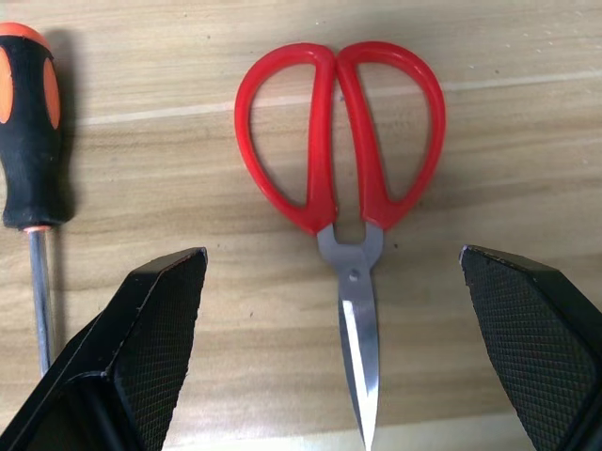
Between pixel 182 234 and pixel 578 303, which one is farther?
pixel 182 234

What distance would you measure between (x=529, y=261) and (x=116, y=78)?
0.187m

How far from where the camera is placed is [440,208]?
0.534 feet

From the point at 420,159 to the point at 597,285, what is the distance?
92 mm

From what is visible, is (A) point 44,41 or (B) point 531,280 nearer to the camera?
(B) point 531,280

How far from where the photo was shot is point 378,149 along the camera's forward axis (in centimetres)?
16.8

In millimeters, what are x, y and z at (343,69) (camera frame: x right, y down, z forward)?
(20, -72, 168)

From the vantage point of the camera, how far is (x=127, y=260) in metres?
0.160

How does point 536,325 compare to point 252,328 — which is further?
point 252,328

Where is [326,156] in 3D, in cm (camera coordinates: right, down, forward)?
(1.2, -3.1, 16.2)

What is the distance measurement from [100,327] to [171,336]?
0.052 ft

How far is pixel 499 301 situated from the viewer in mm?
85

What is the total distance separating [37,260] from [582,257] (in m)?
0.232

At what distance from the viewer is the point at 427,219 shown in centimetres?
16.2

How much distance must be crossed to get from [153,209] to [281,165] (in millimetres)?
60

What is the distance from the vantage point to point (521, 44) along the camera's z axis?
179 millimetres

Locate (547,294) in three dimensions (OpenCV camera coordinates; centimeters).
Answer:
(4.7, 1.3, 7.0)

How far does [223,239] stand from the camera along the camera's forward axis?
0.161 metres

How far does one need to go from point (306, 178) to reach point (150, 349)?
0.112m

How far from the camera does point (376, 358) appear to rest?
0.484 ft

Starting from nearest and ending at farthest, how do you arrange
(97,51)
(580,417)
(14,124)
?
(580,417) → (14,124) → (97,51)

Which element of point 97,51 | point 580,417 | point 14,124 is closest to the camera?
point 580,417

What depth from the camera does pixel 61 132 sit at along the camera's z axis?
172 millimetres
